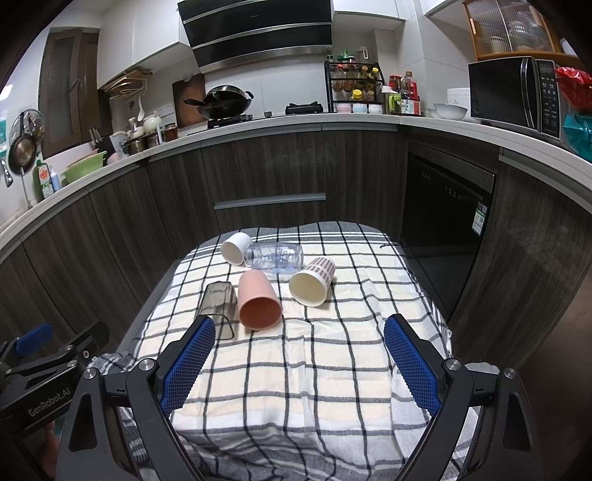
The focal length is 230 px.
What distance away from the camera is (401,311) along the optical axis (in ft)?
1.260

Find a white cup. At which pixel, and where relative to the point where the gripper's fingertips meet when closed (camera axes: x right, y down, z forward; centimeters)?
(236, 248), offset (-15.2, -5.2, 40.5)

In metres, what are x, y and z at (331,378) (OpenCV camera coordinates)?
(0.047, 0.179, 0.295)

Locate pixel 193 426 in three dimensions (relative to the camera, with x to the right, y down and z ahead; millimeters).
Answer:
(-150, 243, 230)

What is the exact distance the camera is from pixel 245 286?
0.404 meters

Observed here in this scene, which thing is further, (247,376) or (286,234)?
(286,234)

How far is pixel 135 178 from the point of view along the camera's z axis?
0.950m

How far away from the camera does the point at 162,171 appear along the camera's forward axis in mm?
1042

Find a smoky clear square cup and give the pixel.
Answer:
[218,302]

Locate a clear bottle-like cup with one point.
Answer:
(276, 255)

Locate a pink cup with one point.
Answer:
(258,300)

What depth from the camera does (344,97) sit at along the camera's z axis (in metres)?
1.239

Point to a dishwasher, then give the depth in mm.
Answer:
(444, 207), 674 mm

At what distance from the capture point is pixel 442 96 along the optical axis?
780 millimetres

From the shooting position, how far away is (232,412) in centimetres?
25.3

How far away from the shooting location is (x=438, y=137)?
0.622m

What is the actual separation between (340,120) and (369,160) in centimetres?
24.1

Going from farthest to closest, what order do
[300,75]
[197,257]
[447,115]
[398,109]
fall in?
[300,75] > [398,109] > [447,115] > [197,257]

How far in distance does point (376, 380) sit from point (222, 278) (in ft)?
1.318

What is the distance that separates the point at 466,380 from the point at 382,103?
4.760 ft

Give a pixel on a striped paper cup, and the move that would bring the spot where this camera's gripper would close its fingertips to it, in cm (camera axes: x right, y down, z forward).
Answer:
(312, 282), offset (2.2, 1.3, 27.7)

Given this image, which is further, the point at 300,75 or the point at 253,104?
the point at 253,104

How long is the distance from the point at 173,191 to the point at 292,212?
2.266 ft
